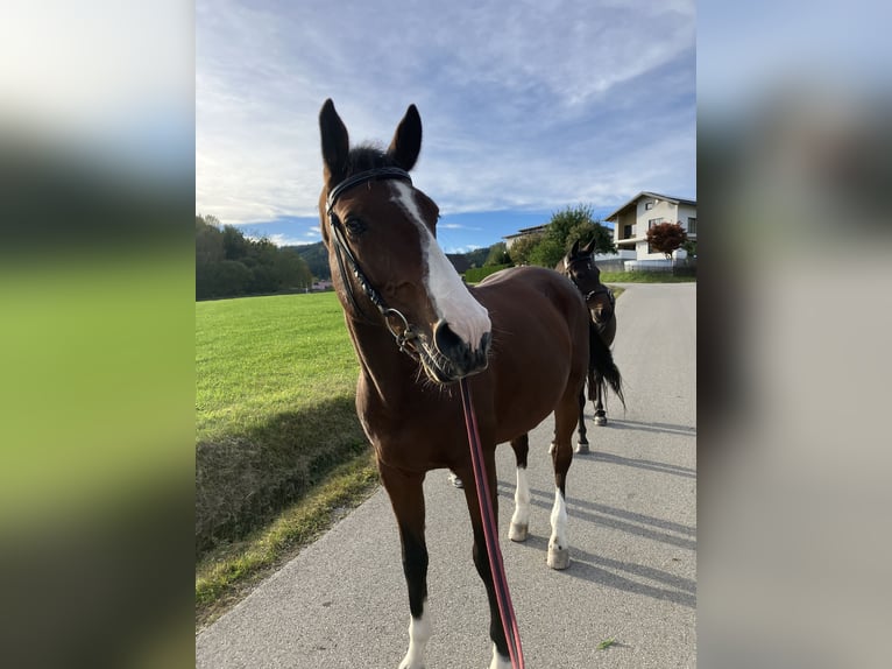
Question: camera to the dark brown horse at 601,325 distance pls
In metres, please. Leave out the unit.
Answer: 5.02

